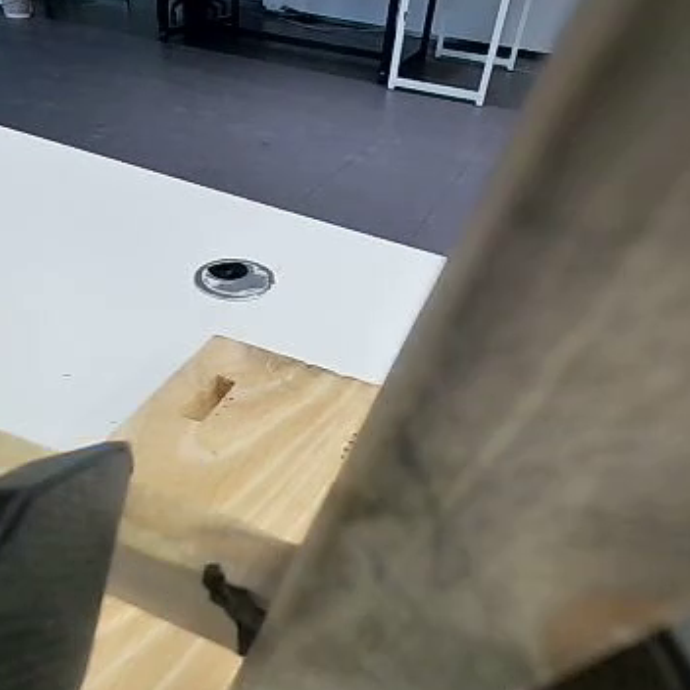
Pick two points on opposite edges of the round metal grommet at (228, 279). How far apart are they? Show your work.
Real size: about 5.0 cm
Endpoints: (195, 279), (273, 279)
Apparent size = 273 - 195 = 78 px
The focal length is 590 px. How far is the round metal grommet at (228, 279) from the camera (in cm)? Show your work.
Distance from the camera = focal length * real size / apparent size = 590 * 5.0 / 78 = 37.8 cm
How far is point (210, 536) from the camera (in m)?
0.093
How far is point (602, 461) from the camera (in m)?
0.053
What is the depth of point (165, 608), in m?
0.096
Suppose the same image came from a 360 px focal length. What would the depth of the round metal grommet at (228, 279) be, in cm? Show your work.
Distance from the camera = focal length * real size / apparent size = 360 * 5.0 / 78 = 23.1 cm
